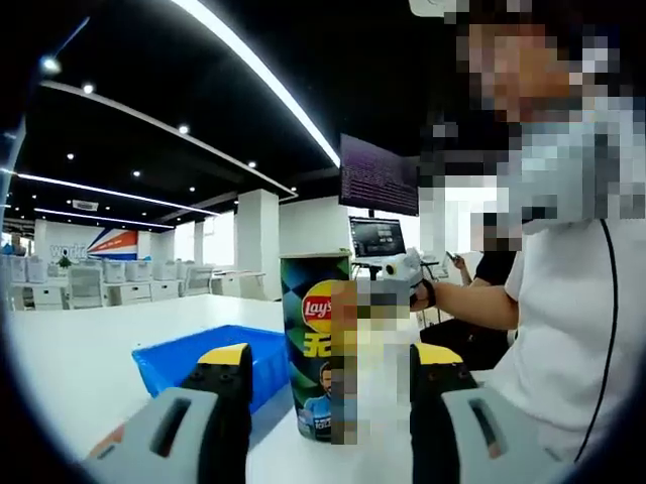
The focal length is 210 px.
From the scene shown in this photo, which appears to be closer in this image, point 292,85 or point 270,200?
point 292,85

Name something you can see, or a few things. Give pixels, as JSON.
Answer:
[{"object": "white shirt", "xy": [575, 332]}]

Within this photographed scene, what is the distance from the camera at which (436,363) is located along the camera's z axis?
0.076 metres

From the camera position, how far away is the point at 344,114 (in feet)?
7.956

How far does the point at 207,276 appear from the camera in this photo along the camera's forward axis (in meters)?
2.535

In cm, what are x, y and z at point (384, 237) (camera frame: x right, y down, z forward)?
(29.4, -4.8, 113.5)

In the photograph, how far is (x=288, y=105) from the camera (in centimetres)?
183.4

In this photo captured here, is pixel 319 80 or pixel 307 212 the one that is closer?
pixel 319 80

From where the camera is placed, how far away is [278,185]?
174.14 inches

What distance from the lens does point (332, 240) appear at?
4.876 metres

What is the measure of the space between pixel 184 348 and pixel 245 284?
4.093 meters

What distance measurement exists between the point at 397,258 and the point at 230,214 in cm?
567.7

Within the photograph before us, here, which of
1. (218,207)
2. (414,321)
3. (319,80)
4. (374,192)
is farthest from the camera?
(218,207)

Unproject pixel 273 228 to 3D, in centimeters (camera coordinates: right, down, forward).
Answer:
(-129.0, -40.3, 469.4)

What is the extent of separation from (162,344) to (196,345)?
0.071 m

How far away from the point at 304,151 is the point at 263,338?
356.4cm

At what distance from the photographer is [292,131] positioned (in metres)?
2.808

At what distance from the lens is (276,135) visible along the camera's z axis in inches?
112.43
